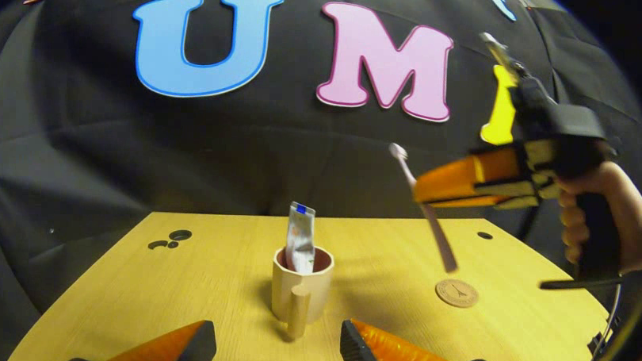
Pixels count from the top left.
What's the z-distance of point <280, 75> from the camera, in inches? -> 18.7 in.
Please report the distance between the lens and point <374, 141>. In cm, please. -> 57.6 cm.
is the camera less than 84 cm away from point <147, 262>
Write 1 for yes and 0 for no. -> 1
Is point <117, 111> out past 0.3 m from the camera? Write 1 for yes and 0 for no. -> 1
